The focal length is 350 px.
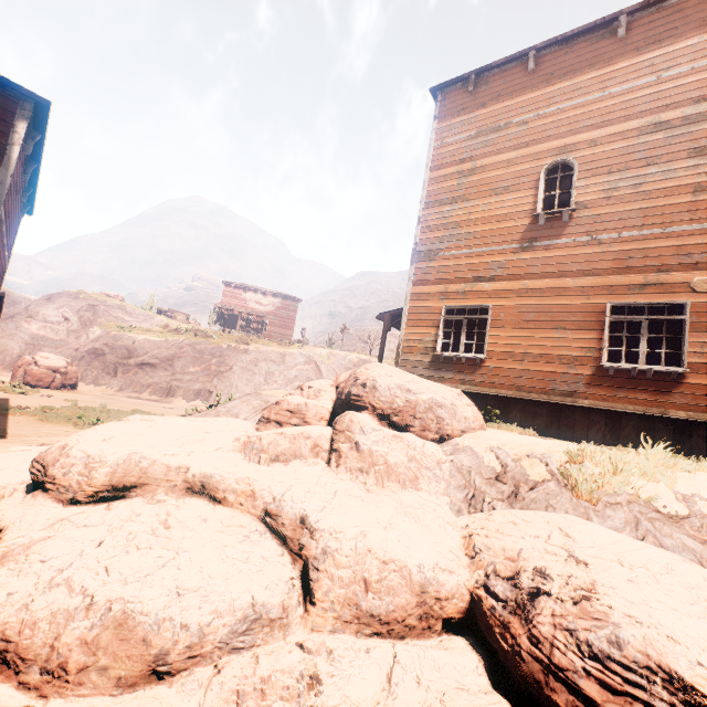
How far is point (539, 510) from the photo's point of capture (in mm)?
3602

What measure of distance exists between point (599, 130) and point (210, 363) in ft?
88.6

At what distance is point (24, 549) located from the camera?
267cm

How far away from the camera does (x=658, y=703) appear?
5.76 ft

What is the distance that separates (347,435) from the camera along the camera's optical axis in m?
4.64

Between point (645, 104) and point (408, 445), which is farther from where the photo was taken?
point (645, 104)

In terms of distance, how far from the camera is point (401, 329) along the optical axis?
11242 millimetres

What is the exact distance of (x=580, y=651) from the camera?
2066 millimetres

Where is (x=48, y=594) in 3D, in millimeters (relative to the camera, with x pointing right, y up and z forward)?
(-2044, -1615, 2365)

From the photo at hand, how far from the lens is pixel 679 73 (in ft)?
27.3

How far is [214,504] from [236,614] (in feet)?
4.04

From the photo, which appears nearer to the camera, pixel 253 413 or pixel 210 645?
pixel 210 645

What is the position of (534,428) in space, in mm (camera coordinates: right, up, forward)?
(4443, -1834, 8695)

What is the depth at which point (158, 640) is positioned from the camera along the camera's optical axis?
2.25 metres

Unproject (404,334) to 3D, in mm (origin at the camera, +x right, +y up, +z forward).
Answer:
(1625, 611, 11180)

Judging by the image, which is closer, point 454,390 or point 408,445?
point 408,445

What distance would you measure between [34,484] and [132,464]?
1083 millimetres

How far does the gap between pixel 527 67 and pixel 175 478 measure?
13936 millimetres

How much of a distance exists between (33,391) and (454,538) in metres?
22.7

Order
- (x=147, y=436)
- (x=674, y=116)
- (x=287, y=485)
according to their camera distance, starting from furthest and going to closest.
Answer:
(x=674, y=116), (x=147, y=436), (x=287, y=485)

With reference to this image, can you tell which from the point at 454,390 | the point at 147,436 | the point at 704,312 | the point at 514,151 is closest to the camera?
the point at 147,436

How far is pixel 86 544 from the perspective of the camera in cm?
281

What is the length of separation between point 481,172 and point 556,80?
2999mm
